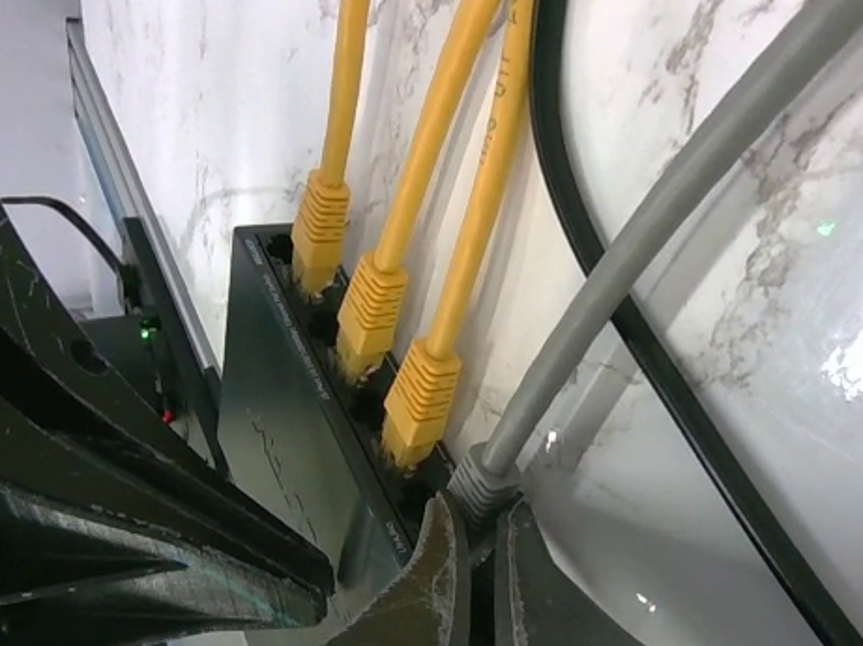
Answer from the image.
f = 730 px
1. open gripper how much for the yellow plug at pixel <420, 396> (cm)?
1.5 cm
